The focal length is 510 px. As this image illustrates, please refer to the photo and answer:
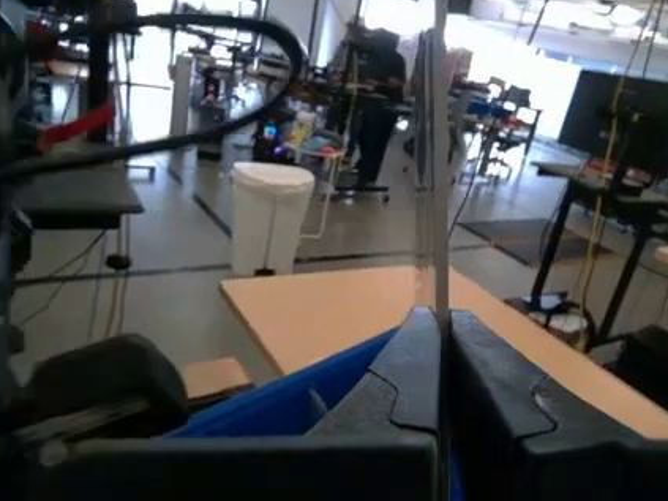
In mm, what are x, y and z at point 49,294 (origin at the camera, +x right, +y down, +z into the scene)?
(-1274, 199, 2475)

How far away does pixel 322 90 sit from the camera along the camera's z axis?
4.07 meters

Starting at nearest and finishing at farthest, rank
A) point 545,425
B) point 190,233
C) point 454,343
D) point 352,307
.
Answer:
point 545,425, point 454,343, point 352,307, point 190,233

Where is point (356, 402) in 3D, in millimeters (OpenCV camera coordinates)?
(3, 20, 67)

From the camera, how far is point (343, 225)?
384.2cm

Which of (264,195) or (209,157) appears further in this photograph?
(209,157)

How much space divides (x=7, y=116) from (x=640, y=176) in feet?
8.29

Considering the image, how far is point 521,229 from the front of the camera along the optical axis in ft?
14.56

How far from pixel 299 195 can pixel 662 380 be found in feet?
6.23

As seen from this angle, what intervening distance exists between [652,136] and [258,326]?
197.6 cm

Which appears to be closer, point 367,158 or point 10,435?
point 10,435

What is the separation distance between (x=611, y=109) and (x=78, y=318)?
8.385 ft

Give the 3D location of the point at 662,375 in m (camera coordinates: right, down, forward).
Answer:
(1.201, 0.458, 1.743)

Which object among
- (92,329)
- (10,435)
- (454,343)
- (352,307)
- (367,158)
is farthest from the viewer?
(367,158)

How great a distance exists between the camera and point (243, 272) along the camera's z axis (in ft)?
9.94

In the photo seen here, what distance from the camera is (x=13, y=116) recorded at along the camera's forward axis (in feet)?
0.72

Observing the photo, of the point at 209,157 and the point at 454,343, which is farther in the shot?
the point at 209,157

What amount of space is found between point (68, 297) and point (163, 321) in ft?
1.48

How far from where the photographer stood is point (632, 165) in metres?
2.20

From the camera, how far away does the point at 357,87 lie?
401.3 centimetres

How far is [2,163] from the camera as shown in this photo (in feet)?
0.72

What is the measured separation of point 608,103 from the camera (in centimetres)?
225.0

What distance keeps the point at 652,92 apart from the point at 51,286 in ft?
9.40
